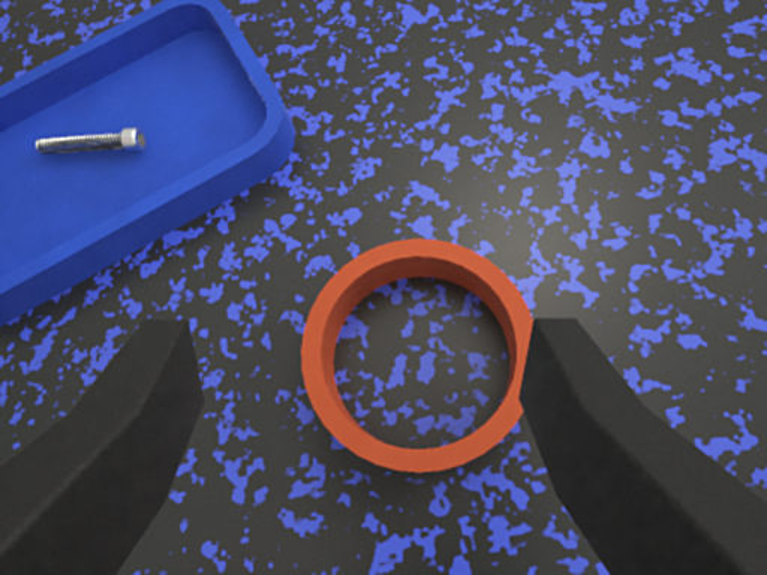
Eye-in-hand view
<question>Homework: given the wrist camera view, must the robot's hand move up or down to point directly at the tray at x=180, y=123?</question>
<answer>Up.</answer>
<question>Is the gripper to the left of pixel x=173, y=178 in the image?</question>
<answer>Nope.</answer>
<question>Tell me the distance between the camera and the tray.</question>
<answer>Approximately 28 cm.</answer>
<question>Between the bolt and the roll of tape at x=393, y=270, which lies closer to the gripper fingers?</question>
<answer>The roll of tape.</answer>
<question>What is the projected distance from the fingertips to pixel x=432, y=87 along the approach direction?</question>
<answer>Approximately 19 cm.</answer>
